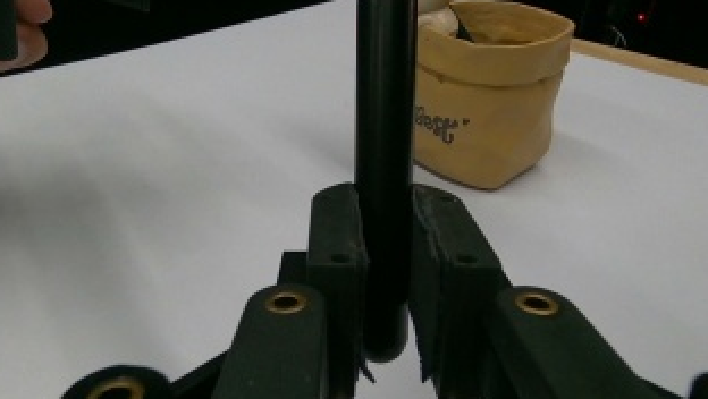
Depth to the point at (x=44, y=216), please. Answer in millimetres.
246 millimetres
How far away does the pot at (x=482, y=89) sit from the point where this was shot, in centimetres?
22.9 centimetres
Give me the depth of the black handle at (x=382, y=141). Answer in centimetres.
8.6 centimetres
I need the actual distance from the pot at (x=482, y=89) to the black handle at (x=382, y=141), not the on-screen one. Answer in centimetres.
15.8 centimetres
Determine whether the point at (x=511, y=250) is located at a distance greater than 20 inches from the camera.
Nope
